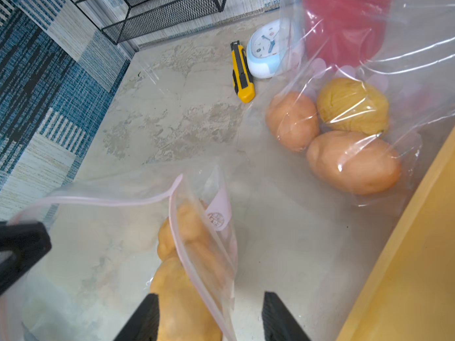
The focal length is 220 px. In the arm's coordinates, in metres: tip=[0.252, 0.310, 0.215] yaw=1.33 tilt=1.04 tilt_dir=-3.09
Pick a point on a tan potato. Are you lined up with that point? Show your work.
Tan potato: pixel (189, 333)
Where the gripper would land if it went straight down: (288, 314)
Gap right in the picture ≈ -0.042 m
Gap up in the picture ≈ -0.011 m
Picture right, in the arm's axes = (cos(yaw), sin(yaw)) = (cos(1.33), sin(1.33)) = (0.238, 0.971)
Picture up, in the arm's axes = (-sin(yaw), cos(yaw)) = (-0.971, 0.238)
Move = gap right × picture right + gap up × picture up = -0.042 × (0.238, 0.971) + (-0.011) × (-0.971, 0.238) = (0.001, -0.043) m
New position = tip + move = (0.252, 0.310) + (0.001, -0.043) = (0.253, 0.267) m
Length of the move = √(0.001² + (-0.043)²) = 0.043 m
Lined up (within 0.02 m)? 0.043 ≥ 0.02, so no
